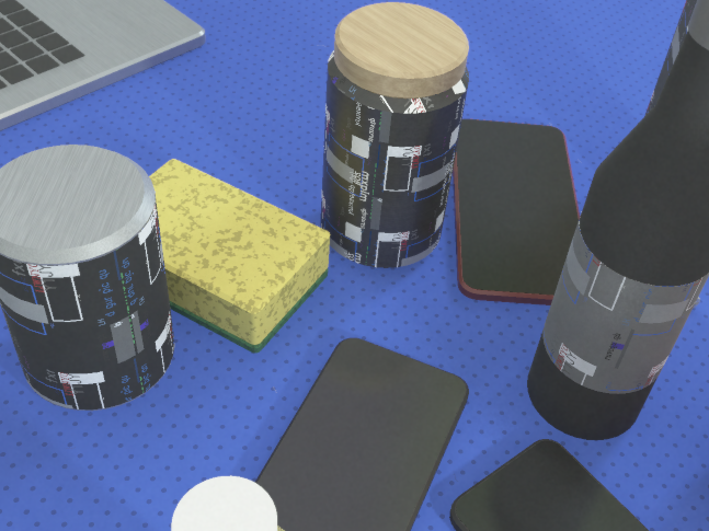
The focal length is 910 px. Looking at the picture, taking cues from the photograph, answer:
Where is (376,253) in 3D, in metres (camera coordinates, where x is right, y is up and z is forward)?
(0.012, 0.007, 0.506)

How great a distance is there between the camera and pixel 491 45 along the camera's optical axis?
69.2cm

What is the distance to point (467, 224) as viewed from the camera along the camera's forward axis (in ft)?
1.770

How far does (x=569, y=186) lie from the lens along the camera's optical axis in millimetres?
570

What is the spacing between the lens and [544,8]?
735 mm

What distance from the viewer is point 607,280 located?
0.375m

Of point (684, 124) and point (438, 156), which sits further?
point (438, 156)

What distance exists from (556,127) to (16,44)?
37.2 centimetres

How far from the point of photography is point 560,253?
527 mm

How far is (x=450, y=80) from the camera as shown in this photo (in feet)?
1.432

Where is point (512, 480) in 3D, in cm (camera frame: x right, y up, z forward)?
(7.4, -10.1, 42.1)

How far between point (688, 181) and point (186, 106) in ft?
1.226

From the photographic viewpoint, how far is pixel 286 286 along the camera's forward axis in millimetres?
468

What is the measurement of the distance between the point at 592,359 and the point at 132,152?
322 millimetres

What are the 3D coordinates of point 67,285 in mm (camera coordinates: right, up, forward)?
(-117, -8, 376)

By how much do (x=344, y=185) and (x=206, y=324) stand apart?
0.103 m

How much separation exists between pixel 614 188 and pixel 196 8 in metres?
0.442

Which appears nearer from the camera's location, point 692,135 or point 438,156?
point 692,135

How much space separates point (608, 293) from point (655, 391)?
0.394 ft

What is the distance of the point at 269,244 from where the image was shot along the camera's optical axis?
1.578 feet
